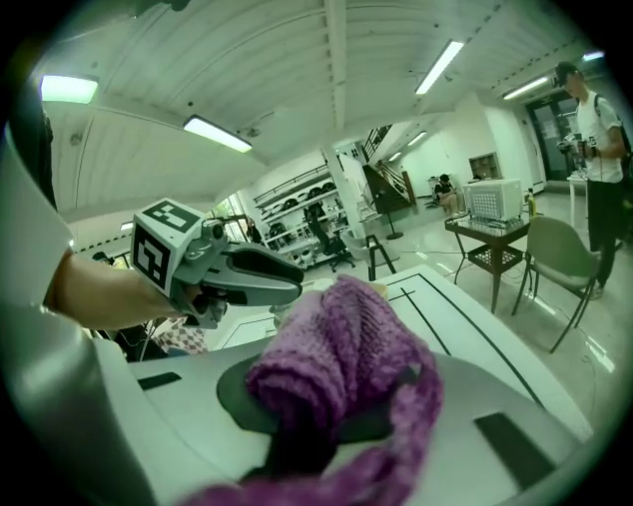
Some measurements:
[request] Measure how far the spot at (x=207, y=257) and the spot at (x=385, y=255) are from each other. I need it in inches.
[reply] 57.1 inches
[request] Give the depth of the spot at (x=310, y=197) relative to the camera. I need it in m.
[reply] 3.227 meters
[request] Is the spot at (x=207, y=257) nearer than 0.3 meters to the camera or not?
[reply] yep
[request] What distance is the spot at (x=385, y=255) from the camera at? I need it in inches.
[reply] 53.8 inches
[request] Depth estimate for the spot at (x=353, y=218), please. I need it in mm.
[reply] 3308 millimeters
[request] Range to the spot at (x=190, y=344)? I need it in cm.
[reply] 128.9 centimeters
